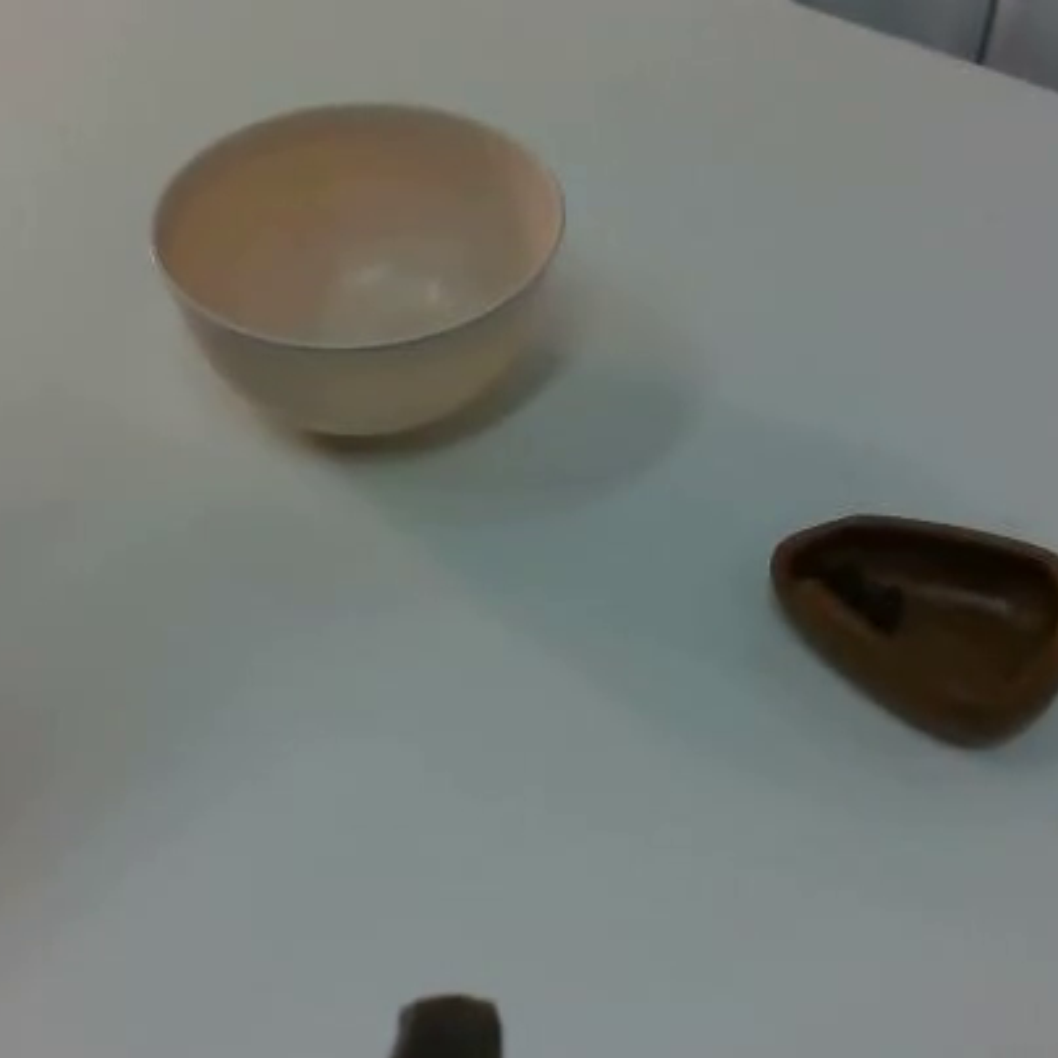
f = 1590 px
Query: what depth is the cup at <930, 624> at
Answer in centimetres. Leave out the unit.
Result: 50.9
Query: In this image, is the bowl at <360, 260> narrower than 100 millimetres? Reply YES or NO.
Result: NO.
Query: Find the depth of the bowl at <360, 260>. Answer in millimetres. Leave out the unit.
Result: 630
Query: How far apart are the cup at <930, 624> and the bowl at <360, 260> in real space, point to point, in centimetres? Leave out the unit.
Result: 26.6
